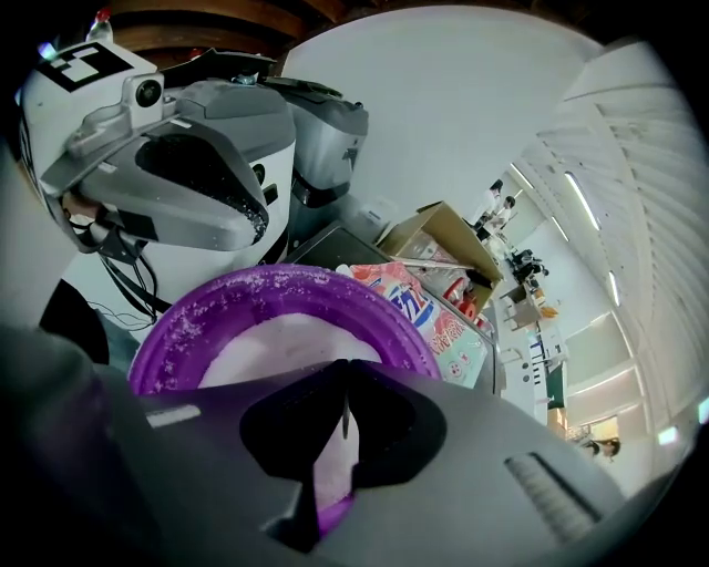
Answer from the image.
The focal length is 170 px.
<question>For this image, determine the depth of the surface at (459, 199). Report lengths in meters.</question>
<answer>Looks like 0.936 meters.</answer>
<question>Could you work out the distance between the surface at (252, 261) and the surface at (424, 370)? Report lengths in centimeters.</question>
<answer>Looks like 45.3 centimeters.</answer>
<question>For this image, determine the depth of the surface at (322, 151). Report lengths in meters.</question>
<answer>Approximately 0.618 meters.</answer>
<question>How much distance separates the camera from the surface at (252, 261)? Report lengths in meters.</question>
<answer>Depth: 0.408 meters.</answer>
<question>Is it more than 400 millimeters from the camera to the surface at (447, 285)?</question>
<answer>yep</answer>
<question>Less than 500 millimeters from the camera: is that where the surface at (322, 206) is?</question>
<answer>nope</answer>
